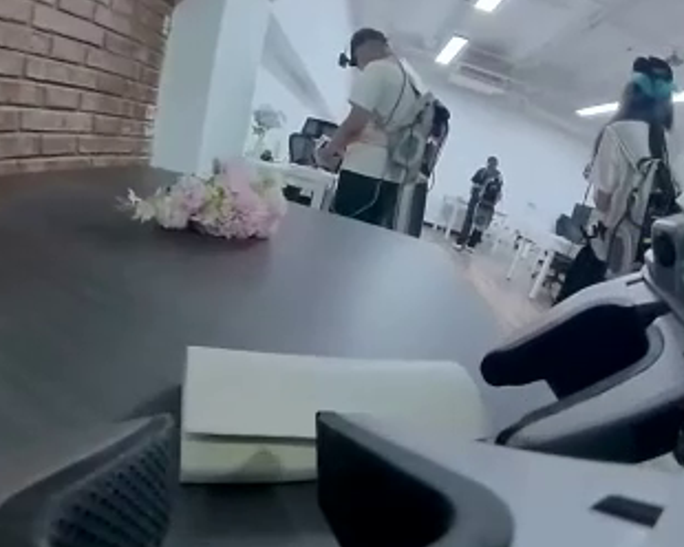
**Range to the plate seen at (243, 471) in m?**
not visible

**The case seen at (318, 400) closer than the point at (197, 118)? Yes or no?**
yes

